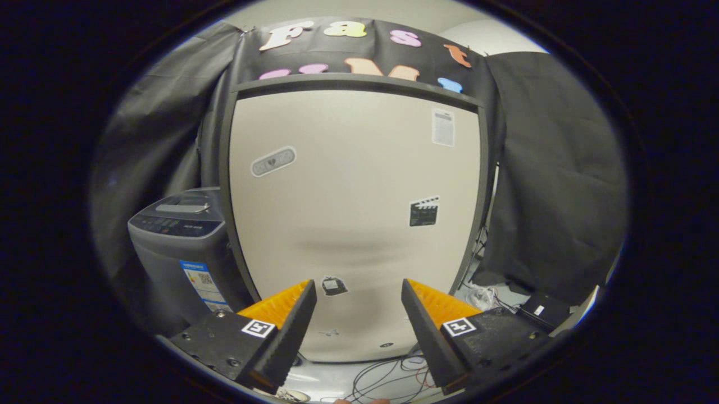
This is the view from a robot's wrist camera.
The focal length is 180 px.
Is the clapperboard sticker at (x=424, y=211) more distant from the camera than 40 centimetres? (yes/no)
no
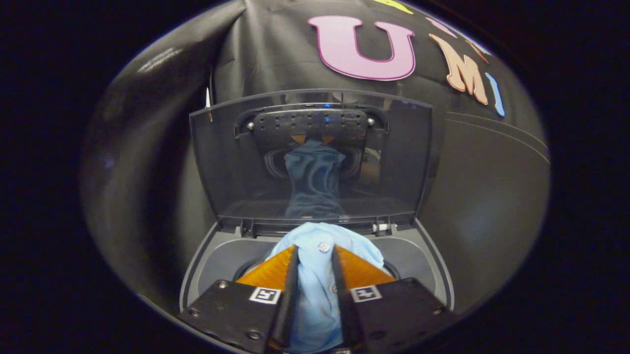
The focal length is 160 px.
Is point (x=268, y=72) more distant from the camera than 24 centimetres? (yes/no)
yes
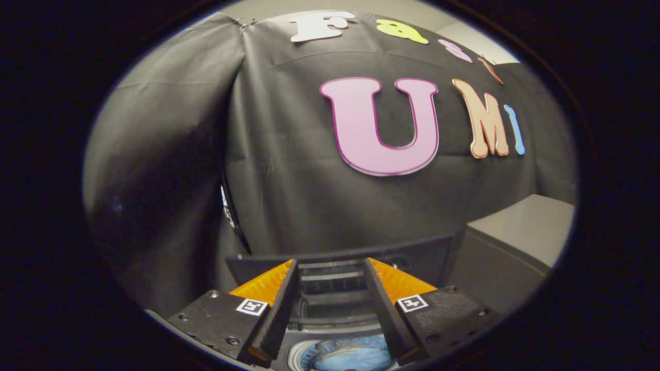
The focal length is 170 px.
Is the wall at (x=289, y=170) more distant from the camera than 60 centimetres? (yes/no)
no
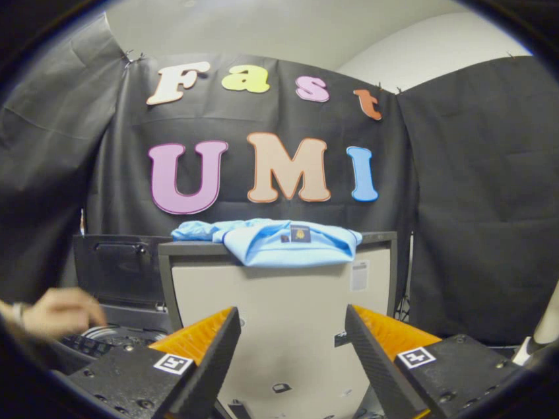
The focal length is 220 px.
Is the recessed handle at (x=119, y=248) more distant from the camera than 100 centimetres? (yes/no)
no
